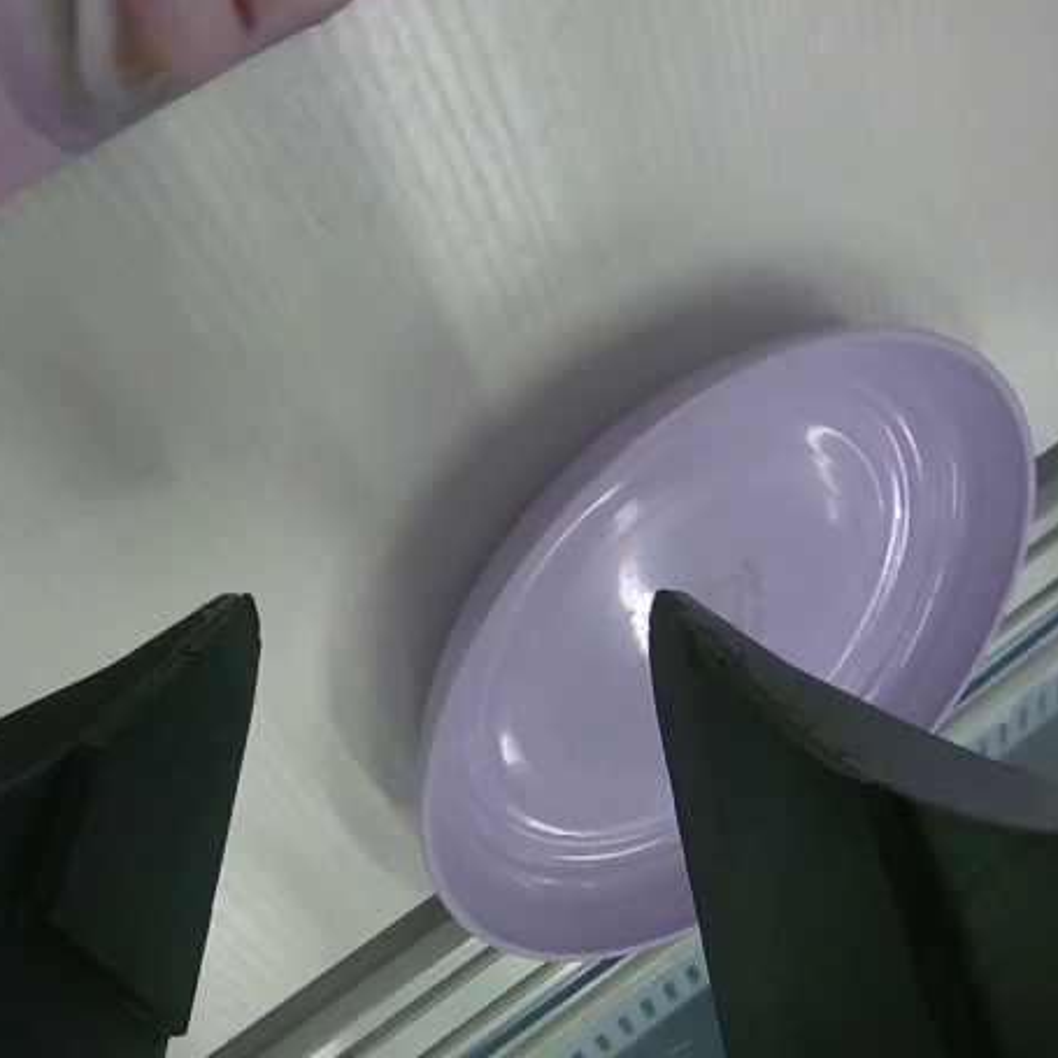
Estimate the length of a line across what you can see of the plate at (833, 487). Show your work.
Actual size ≈ 18.9 cm
Edges: (428, 862), (1006, 382)
Size in the image = √((1006 − 428)² + (862 − 382)²) = 751 px
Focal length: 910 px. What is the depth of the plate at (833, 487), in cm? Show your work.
Depth = focal length × actual size / size in the image = 910 × 18.9 / 751 = 22.9 cm
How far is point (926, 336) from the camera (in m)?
0.21
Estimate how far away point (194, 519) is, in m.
0.18
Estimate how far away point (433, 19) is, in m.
0.15
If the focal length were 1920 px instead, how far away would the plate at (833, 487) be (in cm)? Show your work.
Depth = focal length × actual size / size in the image = 1920 × 18.9 / 751 = 48.3 cm
